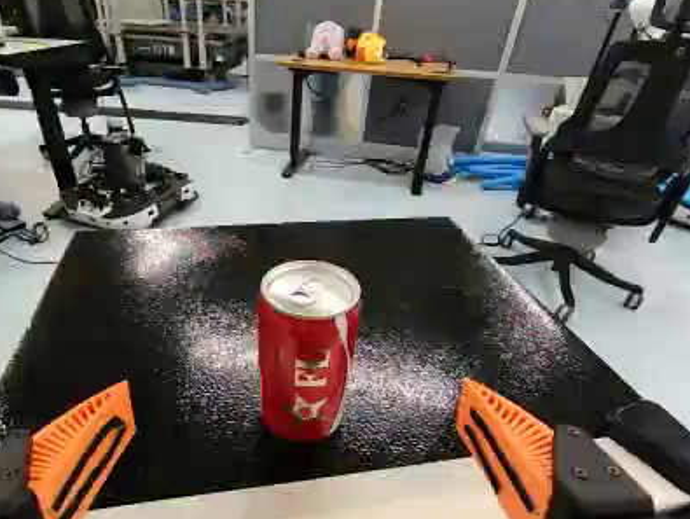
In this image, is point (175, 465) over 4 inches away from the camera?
yes
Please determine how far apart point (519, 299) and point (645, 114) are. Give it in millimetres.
1493 millimetres
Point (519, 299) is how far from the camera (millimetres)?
435 millimetres
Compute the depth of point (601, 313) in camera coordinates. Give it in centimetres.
191.8 centimetres
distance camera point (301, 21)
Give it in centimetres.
293.5 centimetres
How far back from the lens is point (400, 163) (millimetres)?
3272 millimetres
